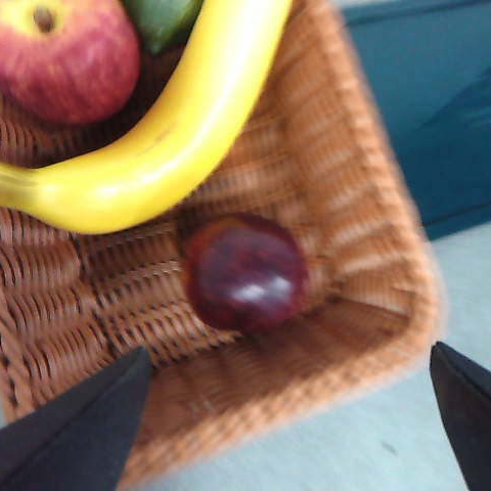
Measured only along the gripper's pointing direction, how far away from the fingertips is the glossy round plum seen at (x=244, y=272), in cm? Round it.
8

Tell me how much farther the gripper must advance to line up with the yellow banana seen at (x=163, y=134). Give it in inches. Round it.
5

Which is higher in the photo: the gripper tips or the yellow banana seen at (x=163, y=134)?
The yellow banana seen at (x=163, y=134)

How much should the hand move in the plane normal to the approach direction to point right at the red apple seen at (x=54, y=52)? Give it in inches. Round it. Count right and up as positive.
[-4, 3]

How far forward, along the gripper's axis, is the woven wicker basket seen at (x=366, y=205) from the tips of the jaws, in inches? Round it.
5

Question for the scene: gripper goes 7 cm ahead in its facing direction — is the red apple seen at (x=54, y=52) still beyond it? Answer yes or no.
Yes

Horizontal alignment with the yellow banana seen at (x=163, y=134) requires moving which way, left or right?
left

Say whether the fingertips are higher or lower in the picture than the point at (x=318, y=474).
Higher

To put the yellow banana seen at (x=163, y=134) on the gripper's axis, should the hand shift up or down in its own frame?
up

